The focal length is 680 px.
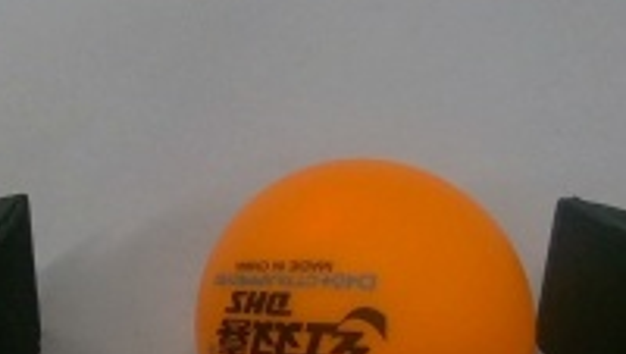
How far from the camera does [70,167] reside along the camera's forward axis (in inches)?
4.44

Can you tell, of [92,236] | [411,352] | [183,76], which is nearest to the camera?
[411,352]

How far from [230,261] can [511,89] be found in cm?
8.2

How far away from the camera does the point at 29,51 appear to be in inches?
4.91

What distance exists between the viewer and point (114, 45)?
12.9cm

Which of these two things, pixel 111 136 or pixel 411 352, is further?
pixel 111 136

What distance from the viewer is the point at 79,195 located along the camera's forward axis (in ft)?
0.362

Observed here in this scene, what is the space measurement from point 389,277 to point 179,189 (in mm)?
55

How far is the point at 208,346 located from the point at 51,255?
0.043 metres

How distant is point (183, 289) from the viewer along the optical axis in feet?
0.343

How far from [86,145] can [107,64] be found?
0.74 inches

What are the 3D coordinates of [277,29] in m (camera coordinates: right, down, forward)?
(-0.008, -0.029, 0.136)

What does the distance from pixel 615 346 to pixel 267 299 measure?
42 mm

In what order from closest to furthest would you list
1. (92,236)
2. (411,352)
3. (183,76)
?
(411,352)
(92,236)
(183,76)

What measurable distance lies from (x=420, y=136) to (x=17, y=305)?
77mm

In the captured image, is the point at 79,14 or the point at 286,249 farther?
the point at 79,14

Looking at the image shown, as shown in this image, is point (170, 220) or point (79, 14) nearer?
point (170, 220)

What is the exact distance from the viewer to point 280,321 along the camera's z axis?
6.8cm

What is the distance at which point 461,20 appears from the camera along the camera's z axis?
0.475 feet

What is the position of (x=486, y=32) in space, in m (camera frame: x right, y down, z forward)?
(0.034, -0.028, 0.144)

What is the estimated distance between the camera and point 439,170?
0.124m

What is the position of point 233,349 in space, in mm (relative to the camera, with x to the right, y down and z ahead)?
(-9, 18, 71)

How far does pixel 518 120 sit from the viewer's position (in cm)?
13.3
